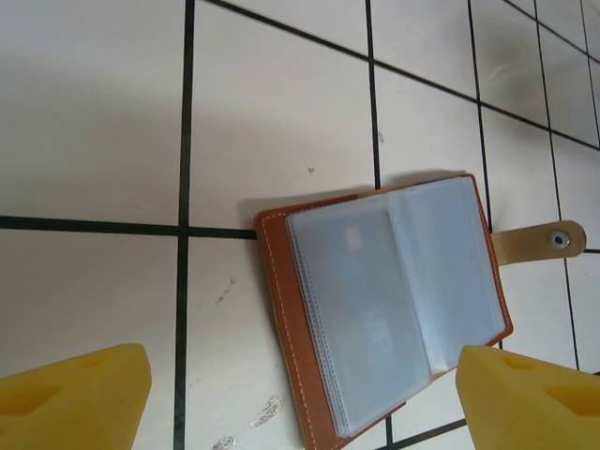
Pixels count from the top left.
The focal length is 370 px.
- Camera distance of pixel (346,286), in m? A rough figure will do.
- 0.16 metres.
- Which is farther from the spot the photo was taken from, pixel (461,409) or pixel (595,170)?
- Pixel (595,170) is the more distant one.
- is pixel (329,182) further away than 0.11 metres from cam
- Yep
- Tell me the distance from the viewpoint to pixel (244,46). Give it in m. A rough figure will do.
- Roughly 0.16 metres.
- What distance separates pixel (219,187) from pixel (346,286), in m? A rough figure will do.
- Around 0.07 metres.
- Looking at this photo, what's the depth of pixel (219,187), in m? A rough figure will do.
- Approximately 0.15 metres.
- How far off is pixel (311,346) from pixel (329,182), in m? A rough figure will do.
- Best guess: 0.08 metres.
